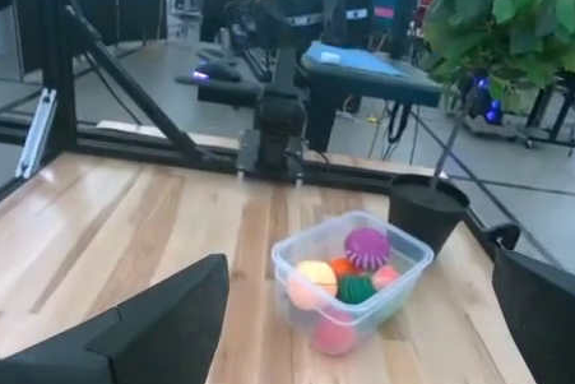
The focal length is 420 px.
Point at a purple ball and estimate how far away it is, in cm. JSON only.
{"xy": [365, 243], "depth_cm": 49.7}
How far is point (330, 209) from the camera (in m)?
0.709
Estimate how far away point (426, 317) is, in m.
0.513
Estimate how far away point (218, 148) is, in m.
0.802
